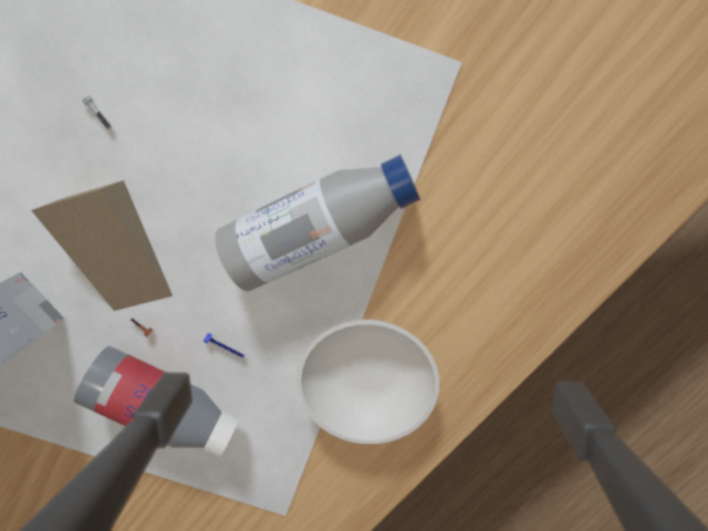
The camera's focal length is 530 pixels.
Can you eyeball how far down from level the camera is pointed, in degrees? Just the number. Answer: 70
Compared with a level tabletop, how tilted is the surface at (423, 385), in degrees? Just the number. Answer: 54
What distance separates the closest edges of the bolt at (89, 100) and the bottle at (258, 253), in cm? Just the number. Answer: 9
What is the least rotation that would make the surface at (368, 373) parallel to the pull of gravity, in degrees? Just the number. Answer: 90
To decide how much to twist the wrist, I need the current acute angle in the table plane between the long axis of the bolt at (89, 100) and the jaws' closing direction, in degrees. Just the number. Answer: 55
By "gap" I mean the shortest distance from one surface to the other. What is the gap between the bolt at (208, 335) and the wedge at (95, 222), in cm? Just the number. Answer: 4
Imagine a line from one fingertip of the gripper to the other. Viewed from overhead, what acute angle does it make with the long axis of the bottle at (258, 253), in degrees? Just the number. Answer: 26
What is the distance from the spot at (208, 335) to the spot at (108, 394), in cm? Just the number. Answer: 7
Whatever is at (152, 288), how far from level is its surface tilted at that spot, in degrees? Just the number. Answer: 21
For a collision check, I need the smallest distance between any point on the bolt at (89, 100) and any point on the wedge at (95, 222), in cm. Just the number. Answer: 3
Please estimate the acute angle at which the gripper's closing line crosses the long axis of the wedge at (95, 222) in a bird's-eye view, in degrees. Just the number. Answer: 74
